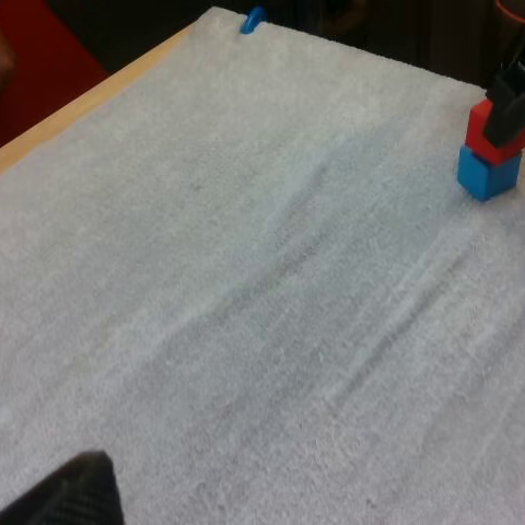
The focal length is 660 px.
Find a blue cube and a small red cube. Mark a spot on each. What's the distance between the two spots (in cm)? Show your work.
Blue cube: at (481, 179), depth ~ 56.2 cm
Small red cube: at (497, 155), depth ~ 53.8 cm
Gap across the image ~ 1.7 cm
Depth gap = 56.2 - 53.8 = 2.4 cm
Distance = sqrt(gap across the image**2 + depth gap**2) = sqrt(1.7**2 + 2.4**2) = 2.9 cm
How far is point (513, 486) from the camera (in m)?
0.422
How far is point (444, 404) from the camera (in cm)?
45.8
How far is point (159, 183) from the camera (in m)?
0.599
